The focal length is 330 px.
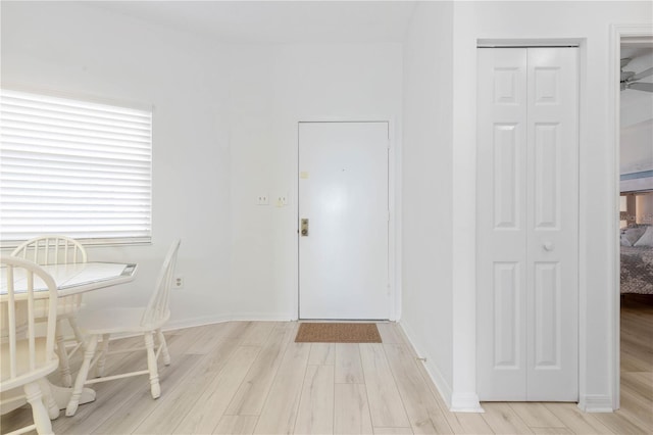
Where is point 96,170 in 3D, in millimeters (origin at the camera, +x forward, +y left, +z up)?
(2824, 1960, 404)

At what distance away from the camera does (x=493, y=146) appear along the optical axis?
181 cm

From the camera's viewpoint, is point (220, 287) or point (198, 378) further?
point (220, 287)

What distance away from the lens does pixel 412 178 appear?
2822mm

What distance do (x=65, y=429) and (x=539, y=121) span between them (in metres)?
2.91

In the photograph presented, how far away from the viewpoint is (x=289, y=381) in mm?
2104

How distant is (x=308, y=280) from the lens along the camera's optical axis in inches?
132

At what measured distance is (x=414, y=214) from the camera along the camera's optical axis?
2738mm

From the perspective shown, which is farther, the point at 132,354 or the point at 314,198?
the point at 314,198

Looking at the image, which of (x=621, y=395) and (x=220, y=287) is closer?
(x=621, y=395)

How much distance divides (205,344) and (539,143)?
9.02ft

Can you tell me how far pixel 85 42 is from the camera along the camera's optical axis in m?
2.79

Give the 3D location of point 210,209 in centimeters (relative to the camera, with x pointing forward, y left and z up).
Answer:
(327, 114, 8)

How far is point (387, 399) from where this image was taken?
6.18ft

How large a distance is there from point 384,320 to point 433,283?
1292mm

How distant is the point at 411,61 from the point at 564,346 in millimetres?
2405

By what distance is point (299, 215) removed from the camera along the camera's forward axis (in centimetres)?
335

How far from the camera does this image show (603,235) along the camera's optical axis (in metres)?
1.77

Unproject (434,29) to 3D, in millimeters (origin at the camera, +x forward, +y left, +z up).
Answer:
(2168, -704, 1231)

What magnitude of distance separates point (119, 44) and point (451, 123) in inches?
115

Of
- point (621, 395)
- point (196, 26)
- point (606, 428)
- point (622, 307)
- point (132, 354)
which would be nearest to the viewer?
point (606, 428)

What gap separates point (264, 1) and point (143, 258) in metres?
2.44

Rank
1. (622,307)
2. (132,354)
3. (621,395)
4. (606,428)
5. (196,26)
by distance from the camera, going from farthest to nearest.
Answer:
(622,307) → (196,26) → (132,354) → (621,395) → (606,428)
